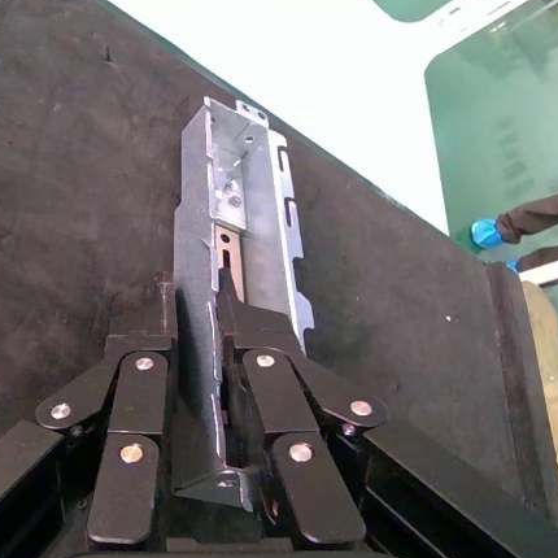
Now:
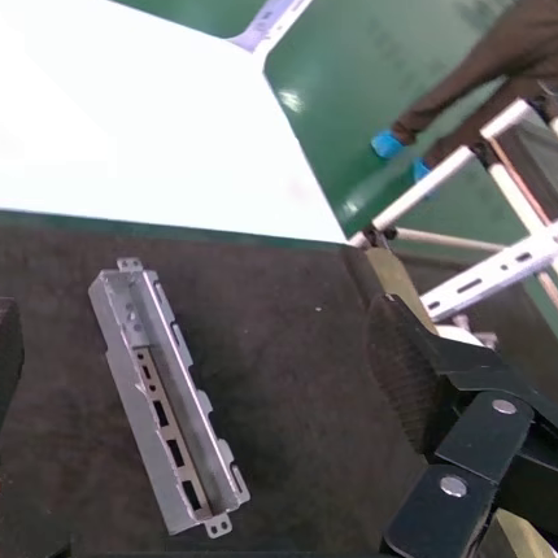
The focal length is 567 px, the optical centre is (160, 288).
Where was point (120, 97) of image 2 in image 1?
[270, 14]
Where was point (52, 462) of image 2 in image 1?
[29, 332]
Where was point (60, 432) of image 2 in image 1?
[59, 296]
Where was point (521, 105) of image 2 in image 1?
out of view
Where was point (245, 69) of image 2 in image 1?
[410, 57]
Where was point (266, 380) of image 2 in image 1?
[363, 372]
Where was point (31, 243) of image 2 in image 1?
[124, 43]
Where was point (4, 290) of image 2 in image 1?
[62, 74]
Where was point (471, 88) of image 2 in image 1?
out of view
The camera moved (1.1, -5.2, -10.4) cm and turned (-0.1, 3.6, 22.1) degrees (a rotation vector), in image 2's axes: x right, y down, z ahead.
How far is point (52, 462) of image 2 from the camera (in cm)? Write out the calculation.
In image 1: (29, 332)
Lens distortion: small
Corrected for the turn = (29, 332) rotated by (0.1, -3.6, -22.1) degrees = (18, 385)
Disparity in y = 385 - 462 = -77 px
Pixels from centre = 385 - 288 = 97 px
Depth = (focal length * move down - pixels from centre * move ahead) / disparity = (567 * (-5.2) - 97 * (-10.4)) / (-77) = (-2948.4 - (-1008.8)) / (-77) = -1939.6 / (-77) = 25.2 cm
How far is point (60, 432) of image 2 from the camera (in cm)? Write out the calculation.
In image 1: (59, 296)
Lens distortion: small
Corrected for the turn = (59, 296) rotated by (0.1, -3.6, -22.1) degrees = (33, 340)
Disparity in y = 340 - 432 = -92 px
Pixels from centre = 340 - 288 = 52 px
Depth = (focal length * move down - pixels from centre * move ahead) / disparity = (567 * (-5.2) - 52 * (-10.4)) / (-92) = (-2948.4 - (-540.8)) / (-92) = -2407.6 / (-92) = 26.2 cm
